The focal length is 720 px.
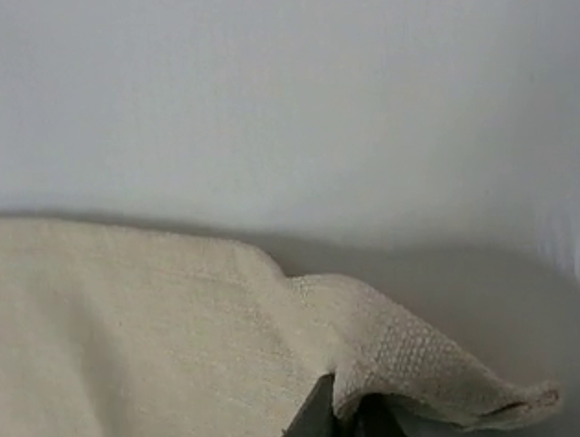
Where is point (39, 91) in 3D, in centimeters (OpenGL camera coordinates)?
(-7.6, 3.8, -23.2)

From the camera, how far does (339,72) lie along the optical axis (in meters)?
0.137

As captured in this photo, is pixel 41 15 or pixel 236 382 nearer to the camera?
pixel 236 382

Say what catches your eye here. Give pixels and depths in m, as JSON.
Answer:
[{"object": "napkin", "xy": [65, 382], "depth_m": 0.241}]

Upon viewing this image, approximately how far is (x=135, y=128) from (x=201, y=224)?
0.036m

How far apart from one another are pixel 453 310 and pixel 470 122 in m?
0.032

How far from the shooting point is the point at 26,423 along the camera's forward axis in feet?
0.893

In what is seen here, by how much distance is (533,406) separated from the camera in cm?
11.0

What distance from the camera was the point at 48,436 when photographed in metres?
0.258

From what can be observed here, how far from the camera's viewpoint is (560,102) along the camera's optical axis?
10.5 centimetres

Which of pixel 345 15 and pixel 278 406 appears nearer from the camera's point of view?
pixel 345 15

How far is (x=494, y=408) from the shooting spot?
11.5 cm

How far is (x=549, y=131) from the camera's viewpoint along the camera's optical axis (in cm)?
10.7

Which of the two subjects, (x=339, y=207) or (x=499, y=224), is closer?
(x=499, y=224)

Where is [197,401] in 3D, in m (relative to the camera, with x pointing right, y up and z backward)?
(-0.023, -0.046, -0.182)

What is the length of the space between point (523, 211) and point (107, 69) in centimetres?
12.9

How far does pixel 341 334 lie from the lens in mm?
138

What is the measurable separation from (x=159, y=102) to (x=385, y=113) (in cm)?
7.4
